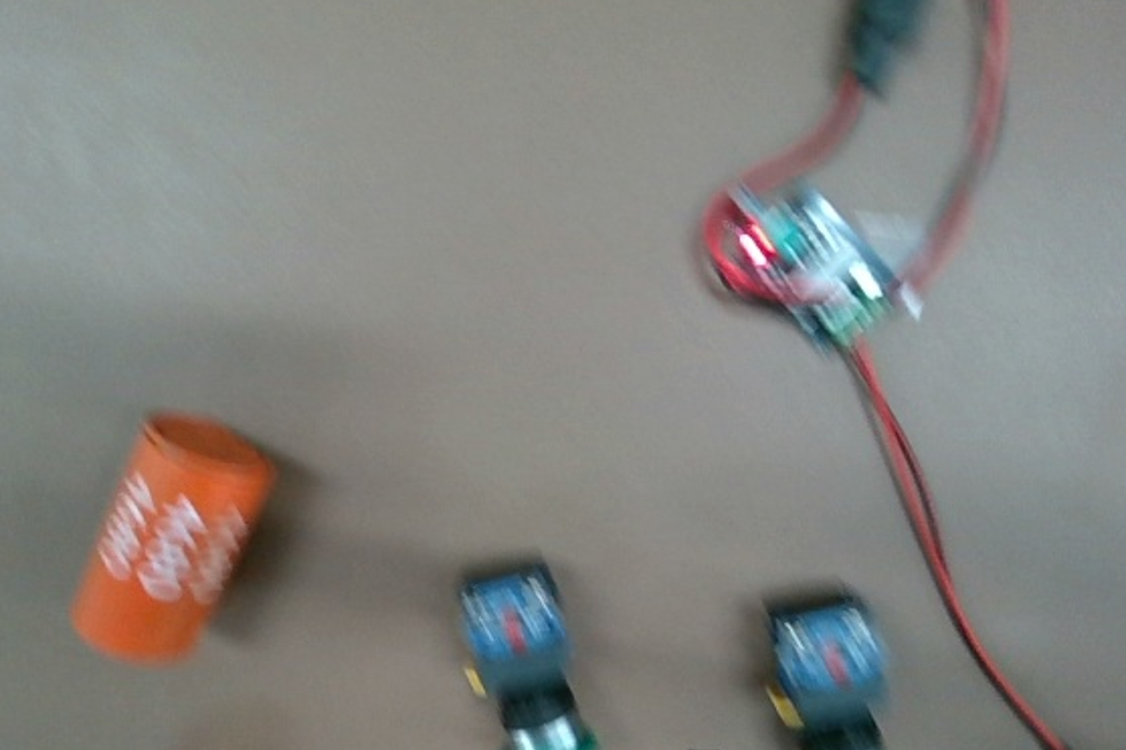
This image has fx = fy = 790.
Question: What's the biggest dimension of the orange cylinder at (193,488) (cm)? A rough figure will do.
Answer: About 9 cm.

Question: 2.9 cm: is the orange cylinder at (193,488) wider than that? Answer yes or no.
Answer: Yes.

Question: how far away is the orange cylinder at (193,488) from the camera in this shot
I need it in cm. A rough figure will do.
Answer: About 26 cm from the camera.

